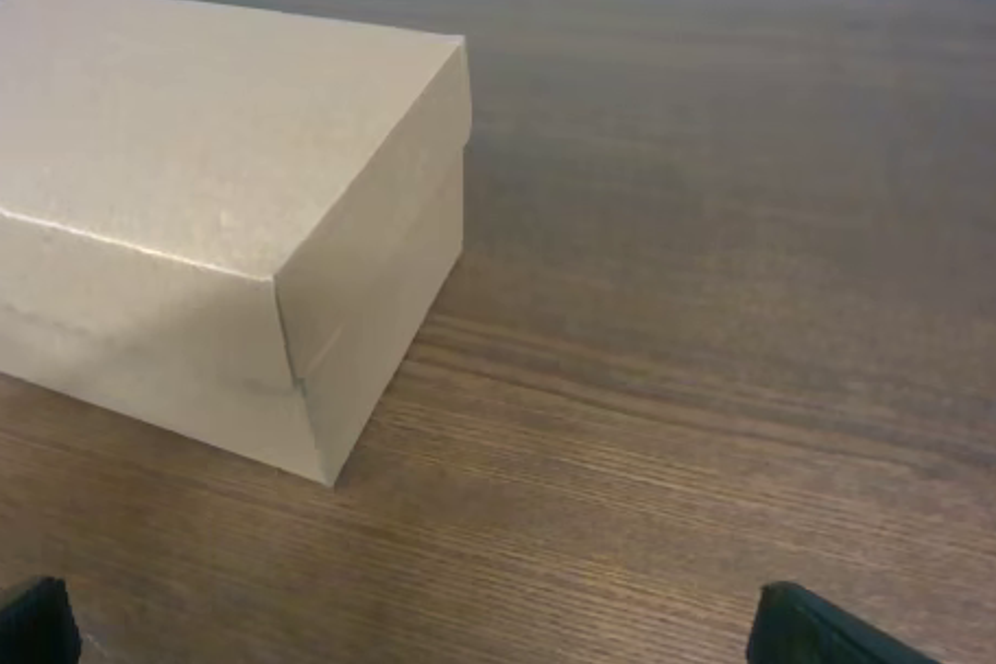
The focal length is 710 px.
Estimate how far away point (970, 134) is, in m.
0.37
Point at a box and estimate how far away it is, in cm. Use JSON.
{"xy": [132, 180], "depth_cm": 20.0}
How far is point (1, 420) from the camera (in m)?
0.28
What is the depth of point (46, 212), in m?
0.19
